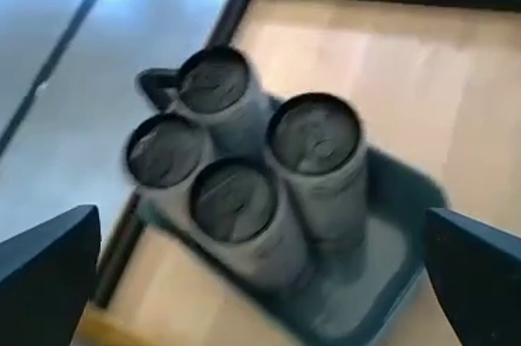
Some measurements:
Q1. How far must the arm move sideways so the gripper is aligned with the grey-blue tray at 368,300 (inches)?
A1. 4.6 in to the right

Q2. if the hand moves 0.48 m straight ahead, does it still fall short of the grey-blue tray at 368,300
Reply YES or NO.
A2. NO

